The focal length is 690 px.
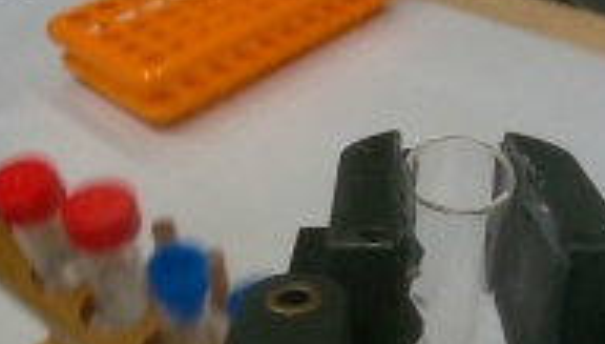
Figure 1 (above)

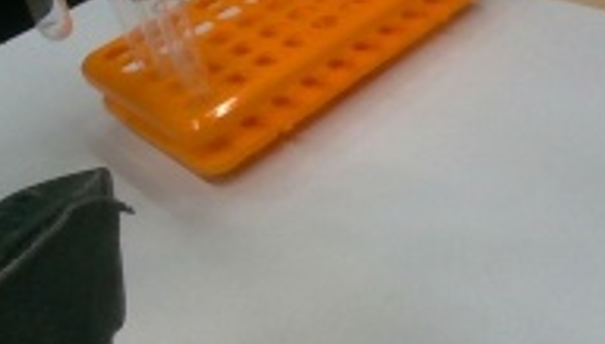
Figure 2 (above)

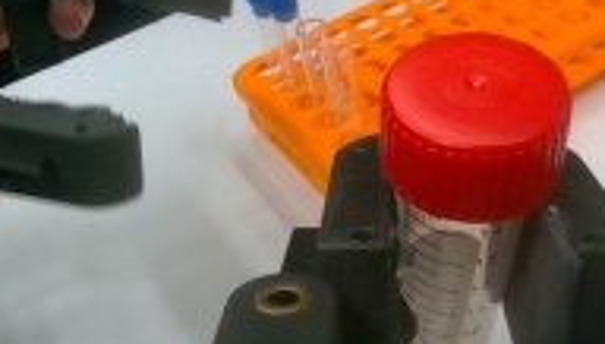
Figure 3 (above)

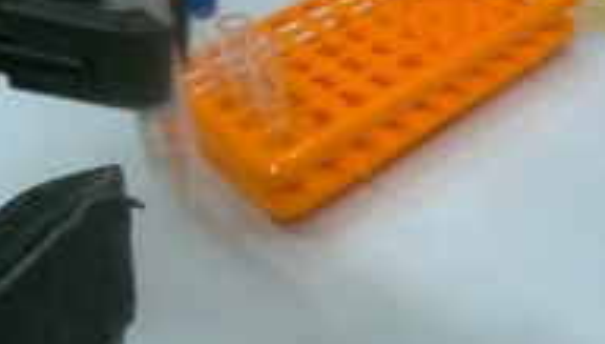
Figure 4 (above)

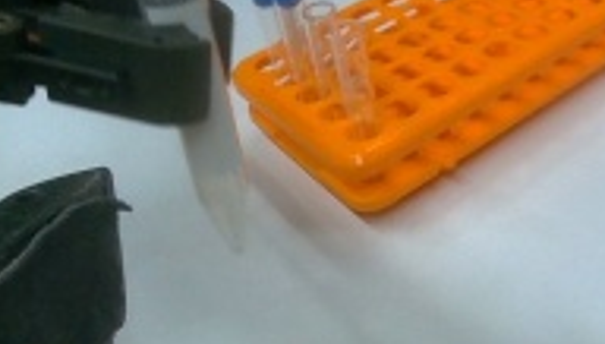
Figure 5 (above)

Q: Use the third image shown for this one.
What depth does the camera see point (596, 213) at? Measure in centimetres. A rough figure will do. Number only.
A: 8
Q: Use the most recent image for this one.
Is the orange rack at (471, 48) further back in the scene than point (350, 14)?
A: No.
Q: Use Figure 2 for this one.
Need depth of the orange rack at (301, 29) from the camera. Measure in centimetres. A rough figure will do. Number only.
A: 39
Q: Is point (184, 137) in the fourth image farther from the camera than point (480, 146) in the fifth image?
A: No.
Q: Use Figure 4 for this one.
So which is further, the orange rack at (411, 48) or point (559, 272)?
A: orange rack at (411, 48)
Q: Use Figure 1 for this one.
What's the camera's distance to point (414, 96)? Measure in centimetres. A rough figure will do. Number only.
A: 46
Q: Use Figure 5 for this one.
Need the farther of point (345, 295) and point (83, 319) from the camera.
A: point (345, 295)
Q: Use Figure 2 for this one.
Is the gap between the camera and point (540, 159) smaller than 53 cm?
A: Yes.
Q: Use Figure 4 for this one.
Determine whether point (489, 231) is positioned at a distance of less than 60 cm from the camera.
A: Yes.
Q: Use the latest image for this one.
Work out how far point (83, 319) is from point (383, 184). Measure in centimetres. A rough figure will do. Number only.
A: 25
